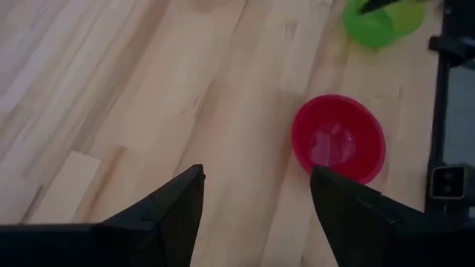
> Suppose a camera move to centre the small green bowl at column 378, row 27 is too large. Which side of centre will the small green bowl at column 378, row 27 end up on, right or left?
Left.
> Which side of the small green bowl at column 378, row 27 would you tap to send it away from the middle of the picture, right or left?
Left.
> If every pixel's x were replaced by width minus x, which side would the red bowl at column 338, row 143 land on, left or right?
Left.
